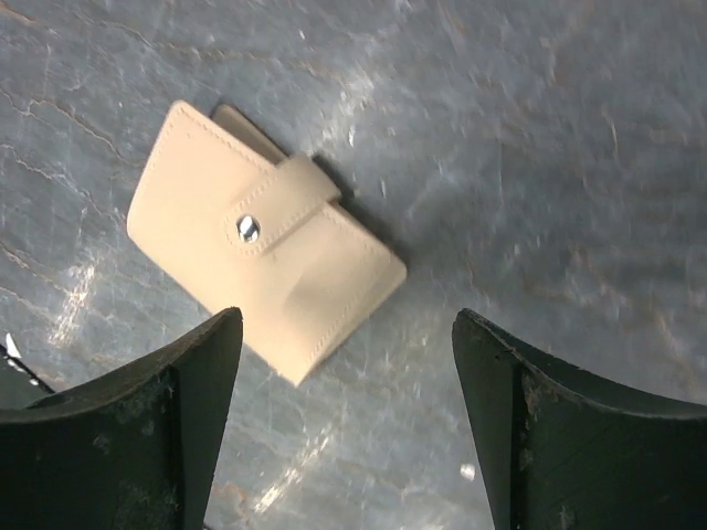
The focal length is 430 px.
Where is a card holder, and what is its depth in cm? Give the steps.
Pixel: (260, 254)
Edges: (155, 141), (359, 324)
Apparent span = √((359 − 155)² + (324 − 141)²) = 274 px
True span ≈ 11.0 cm
Distance from the camera = focal length × true span ÷ apparent span = 430 × 11.0 ÷ 274 = 17.3 cm
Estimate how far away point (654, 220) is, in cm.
14.8
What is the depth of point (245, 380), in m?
0.219
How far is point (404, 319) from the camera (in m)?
0.185
